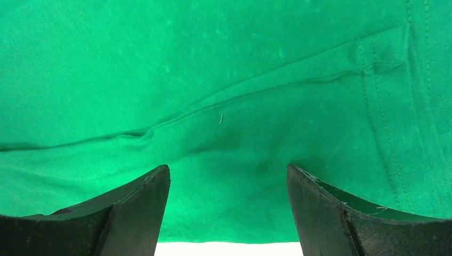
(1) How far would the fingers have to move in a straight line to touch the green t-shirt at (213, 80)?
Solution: 2.3 inches from the fingertips.
